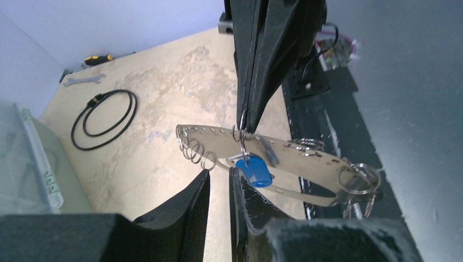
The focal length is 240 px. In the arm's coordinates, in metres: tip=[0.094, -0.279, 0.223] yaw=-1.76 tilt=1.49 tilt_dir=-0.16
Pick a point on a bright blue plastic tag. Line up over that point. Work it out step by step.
Bright blue plastic tag: at (256, 170)
Spot straight below the gripper: (280, 241)
Gap right in the picture ≈ 0.017 m, after correcting for the viewing angle (in raw pixels, the point is left of the landing spot)
Gap up in the picture ≈ 0.009 m
Picture right, in the arm's axes = (cos(yaw), sin(yaw)) = (cos(-1.76), sin(-1.76)) = (-0.188, -0.982)
Picture up, in the arm's axes = (-sin(yaw), cos(yaw)) = (0.982, -0.188)
Move = gap right × picture right + gap up × picture up = 0.017 × (-0.188, -0.982) + 0.009 × (0.982, -0.188) = (0.006, -0.018) m
Target = tip + move = (0.094, -0.279) + (0.006, -0.018) = (0.100, -0.297) m
Length of the move = √(0.006² + (-0.018)²) = 0.019 m
Lined up before the move (within 0.02 m)? 0.019 < 0.02, so yes
